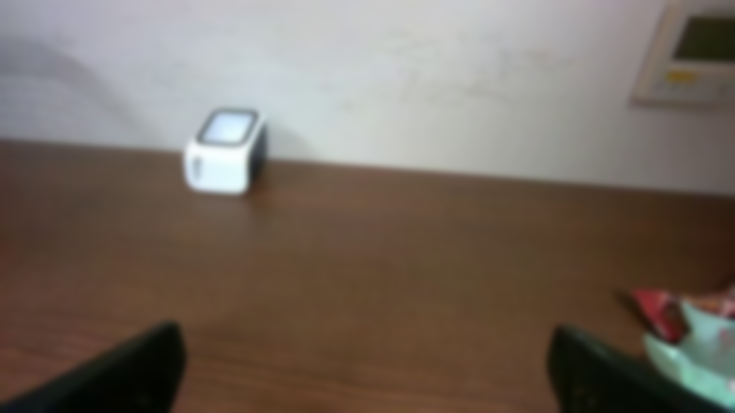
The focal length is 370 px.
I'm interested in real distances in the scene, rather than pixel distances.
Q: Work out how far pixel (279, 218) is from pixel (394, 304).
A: 202 millimetres.
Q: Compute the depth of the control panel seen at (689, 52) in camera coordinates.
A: 508 millimetres.
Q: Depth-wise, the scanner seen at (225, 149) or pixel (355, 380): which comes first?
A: Pixel (355, 380).
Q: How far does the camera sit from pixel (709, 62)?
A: 512 millimetres.
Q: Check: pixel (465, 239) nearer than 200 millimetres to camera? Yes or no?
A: No.
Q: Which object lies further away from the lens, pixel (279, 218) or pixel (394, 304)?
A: Pixel (279, 218).
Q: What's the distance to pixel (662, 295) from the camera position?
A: 355 millimetres.
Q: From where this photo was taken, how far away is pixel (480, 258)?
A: 429 millimetres.
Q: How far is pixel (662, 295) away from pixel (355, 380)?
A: 305 millimetres.
